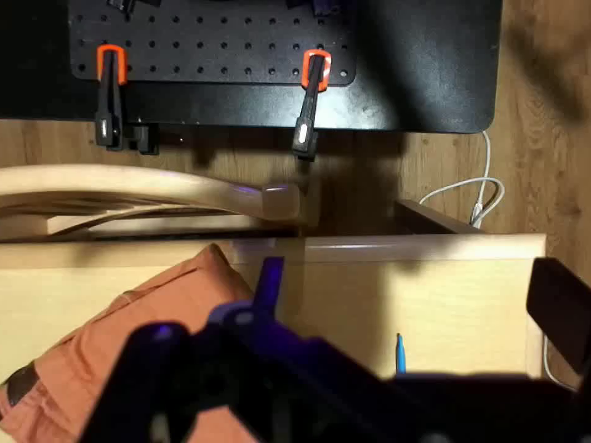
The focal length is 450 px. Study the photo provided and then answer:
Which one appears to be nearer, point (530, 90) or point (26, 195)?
point (26, 195)

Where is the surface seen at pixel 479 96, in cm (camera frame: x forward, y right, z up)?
(47.6, 19.8, 13.5)

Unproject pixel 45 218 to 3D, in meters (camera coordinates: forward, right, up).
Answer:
(0.682, -0.363, 0.004)

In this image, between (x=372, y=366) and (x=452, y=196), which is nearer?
(x=372, y=366)

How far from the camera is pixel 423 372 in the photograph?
0.530 meters

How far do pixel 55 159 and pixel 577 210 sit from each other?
156.2 cm

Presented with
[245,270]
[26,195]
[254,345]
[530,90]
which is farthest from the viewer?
[530,90]

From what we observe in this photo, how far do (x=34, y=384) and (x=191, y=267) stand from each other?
0.598 ft

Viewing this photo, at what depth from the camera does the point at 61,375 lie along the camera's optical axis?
17.74 inches

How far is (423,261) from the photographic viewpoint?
20.20 inches

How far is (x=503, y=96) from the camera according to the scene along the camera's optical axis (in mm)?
1272

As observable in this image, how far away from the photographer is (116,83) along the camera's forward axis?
0.465 meters

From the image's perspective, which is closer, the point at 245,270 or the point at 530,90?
the point at 245,270

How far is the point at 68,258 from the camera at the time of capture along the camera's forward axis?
543mm

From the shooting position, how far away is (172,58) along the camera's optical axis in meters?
0.479

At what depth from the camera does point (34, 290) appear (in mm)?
549

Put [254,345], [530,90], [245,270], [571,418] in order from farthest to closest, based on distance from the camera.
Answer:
1. [530,90]
2. [245,270]
3. [254,345]
4. [571,418]

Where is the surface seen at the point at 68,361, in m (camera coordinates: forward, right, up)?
(0.460, -0.224, -0.139)

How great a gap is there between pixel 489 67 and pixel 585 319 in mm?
415

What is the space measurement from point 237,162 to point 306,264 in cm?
85.4

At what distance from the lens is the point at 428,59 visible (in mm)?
474

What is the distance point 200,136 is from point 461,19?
968 mm

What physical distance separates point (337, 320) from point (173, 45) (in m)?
0.352
